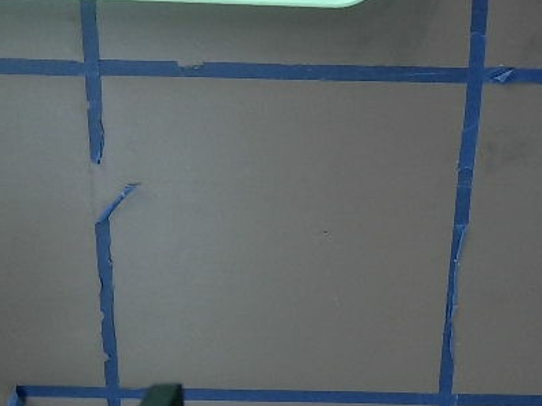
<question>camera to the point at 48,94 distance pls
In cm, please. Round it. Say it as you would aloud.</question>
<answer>forty-one centimetres</answer>
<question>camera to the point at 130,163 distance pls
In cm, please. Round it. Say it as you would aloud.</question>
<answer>forty-two centimetres</answer>
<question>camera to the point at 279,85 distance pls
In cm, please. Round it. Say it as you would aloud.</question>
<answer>forty centimetres</answer>
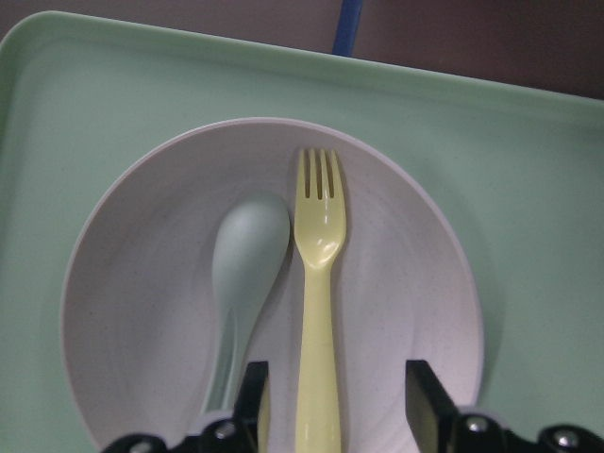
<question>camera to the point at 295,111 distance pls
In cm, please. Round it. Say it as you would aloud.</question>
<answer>twenty-three centimetres</answer>
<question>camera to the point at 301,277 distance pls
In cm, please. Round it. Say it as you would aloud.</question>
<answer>twenty-two centimetres</answer>
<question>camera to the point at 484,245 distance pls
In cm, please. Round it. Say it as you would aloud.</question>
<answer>twenty-one centimetres</answer>
